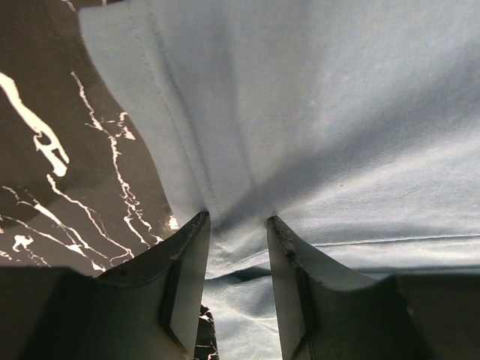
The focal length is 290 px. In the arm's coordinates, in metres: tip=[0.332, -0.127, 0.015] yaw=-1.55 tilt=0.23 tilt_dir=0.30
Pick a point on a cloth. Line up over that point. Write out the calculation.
Cloth: at (325, 115)
Spot straight below the gripper: (237, 220)
Error right in the image ≈ 0.033 m
Error up in the image ≈ 0.059 m
Image right, in the arm's axes = (cos(yaw), sin(yaw)) = (cos(-1.55), sin(-1.55)) = (0.021, -1.000)
Image up, in the arm's axes = (-sin(yaw), cos(yaw)) = (1.000, 0.021)
Move = error right × image right + error up × image up = 0.033 × (0.021, -1.000) + 0.059 × (1.000, 0.021) = (0.060, -0.032) m
Goal = tip + move = (0.332, -0.127) + (0.060, -0.032) = (0.392, -0.159) m
Length of the move = √(0.060² + (-0.032)²) = 0.068 m
Already lined up (within 0.02 m)? 0.068 ≥ 0.02, so no
